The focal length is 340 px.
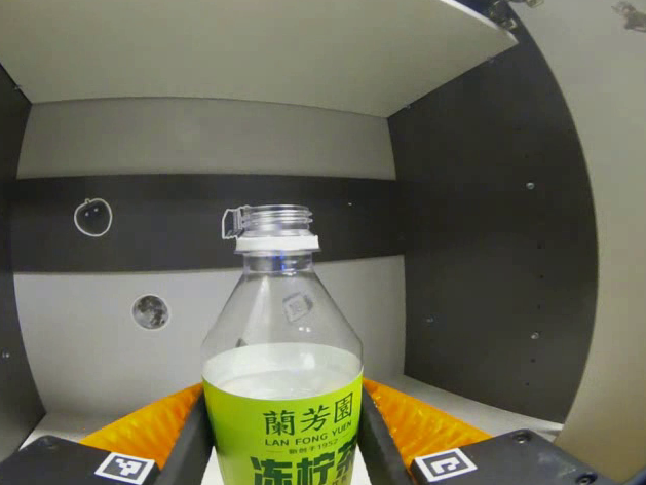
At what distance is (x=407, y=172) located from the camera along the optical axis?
1.454ft

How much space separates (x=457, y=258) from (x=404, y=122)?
228mm

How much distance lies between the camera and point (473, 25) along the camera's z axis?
0.226 meters

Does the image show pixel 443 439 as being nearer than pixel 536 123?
Yes

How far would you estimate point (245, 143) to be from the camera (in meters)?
0.363

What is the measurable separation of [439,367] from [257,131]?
0.416m

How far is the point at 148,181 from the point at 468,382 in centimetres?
45.5

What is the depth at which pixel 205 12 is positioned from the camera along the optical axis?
0.644 ft

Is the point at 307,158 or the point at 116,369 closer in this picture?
the point at 116,369

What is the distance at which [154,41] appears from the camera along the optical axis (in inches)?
8.63

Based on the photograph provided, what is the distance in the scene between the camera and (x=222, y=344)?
10.8cm

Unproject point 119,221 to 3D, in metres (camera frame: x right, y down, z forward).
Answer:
(-0.209, -0.023, 0.293)

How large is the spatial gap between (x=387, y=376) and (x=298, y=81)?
18.17 inches

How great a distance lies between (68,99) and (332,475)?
46.0 centimetres

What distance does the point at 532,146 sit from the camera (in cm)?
25.6

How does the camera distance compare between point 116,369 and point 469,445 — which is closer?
point 469,445

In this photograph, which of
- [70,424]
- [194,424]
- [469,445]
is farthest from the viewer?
[70,424]

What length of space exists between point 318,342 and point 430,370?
1.227 feet

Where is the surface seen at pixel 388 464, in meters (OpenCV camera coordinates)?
(0.023, 0.076, 0.077)

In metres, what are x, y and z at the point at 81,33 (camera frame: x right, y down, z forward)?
(-0.205, -0.209, 0.172)

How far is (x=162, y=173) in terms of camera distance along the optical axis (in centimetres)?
31.8

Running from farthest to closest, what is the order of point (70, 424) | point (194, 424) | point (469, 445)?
1. point (70, 424)
2. point (194, 424)
3. point (469, 445)

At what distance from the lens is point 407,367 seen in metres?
0.455
